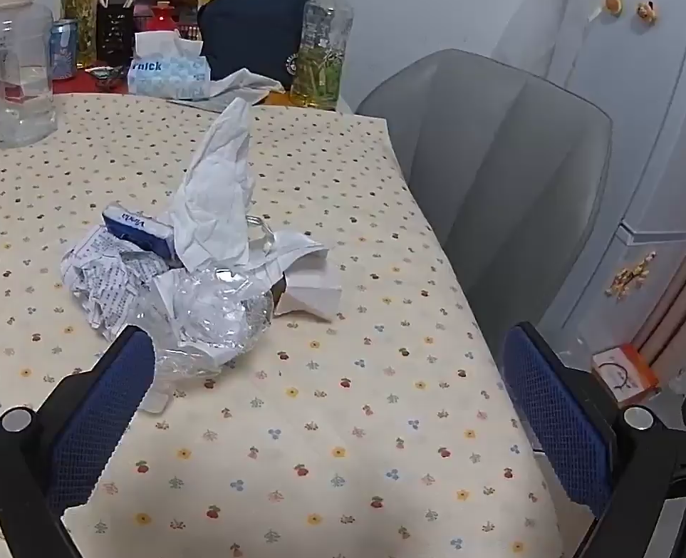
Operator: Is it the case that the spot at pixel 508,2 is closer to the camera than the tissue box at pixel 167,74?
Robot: No
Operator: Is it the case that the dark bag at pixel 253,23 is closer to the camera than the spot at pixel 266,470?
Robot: No
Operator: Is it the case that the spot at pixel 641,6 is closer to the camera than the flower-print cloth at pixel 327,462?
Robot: No
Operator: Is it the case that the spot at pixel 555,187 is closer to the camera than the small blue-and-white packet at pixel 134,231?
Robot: No
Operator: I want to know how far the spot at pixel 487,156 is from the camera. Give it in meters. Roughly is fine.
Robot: 0.70 m
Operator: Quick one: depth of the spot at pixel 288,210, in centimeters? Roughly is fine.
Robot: 44 cm
